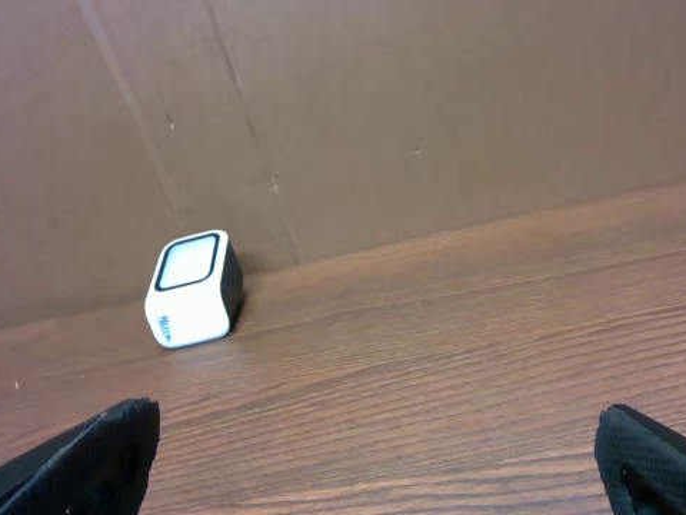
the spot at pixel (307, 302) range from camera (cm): 55.6
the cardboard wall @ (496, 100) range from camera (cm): 55.6
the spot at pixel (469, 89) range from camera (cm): 55.4
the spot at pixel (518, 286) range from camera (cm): 46.1
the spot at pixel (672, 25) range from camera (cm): 50.2
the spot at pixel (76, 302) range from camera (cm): 74.0
